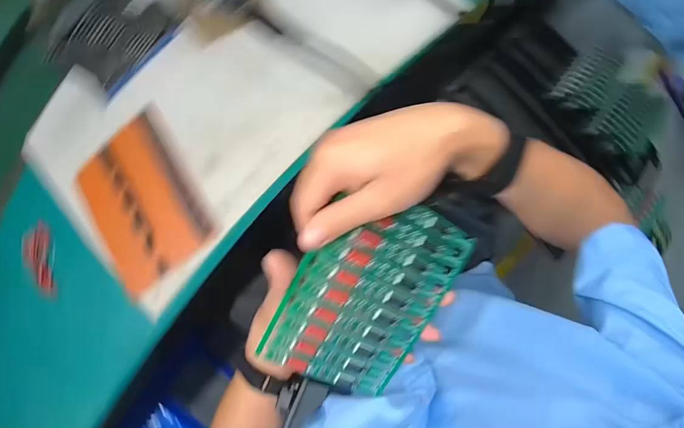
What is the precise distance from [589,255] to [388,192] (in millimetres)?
202

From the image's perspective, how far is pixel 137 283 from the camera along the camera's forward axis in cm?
35.7

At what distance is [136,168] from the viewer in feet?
1.178

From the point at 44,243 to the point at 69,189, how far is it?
0.264 feet

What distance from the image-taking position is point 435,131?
23.6 centimetres

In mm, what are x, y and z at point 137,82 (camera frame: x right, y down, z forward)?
(-232, -157, 365)

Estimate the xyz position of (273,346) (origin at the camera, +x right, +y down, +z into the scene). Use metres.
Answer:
(-0.055, 0.104, 0.281)

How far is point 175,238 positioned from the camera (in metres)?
0.359

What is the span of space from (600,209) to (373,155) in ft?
0.724

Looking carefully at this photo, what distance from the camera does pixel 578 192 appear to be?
0.276m

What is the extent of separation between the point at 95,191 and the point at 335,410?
0.353m

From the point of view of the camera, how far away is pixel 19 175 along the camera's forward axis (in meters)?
0.353

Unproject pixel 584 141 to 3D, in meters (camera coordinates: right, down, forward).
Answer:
(0.457, -0.152, 0.598)

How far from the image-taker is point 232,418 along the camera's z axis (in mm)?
349

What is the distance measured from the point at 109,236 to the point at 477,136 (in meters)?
0.376

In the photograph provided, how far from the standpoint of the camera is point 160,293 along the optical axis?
1.180ft

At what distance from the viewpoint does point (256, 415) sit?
34.4cm
